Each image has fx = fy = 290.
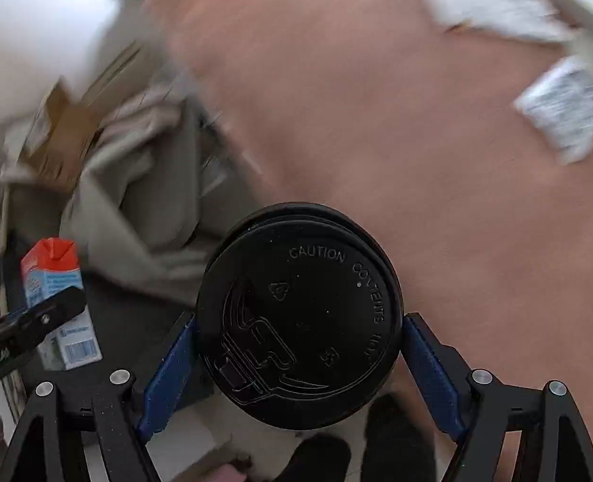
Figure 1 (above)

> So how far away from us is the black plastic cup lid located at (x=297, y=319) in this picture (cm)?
It's roughly 10.3cm from the lens.
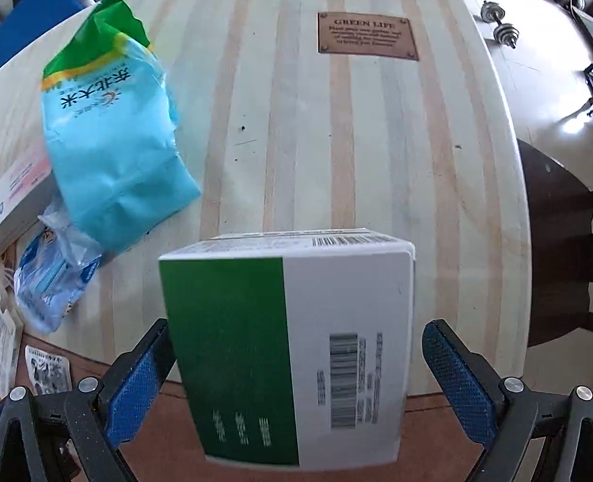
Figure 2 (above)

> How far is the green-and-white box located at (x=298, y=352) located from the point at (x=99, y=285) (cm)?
16.5cm or so.
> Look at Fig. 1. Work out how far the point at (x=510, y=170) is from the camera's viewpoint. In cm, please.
About 14.9cm.
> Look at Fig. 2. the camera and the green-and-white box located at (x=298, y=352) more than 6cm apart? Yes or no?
yes
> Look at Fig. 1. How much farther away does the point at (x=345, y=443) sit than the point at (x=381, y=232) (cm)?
About 56.0cm further away.
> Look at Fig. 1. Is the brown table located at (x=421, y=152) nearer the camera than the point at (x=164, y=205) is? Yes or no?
yes
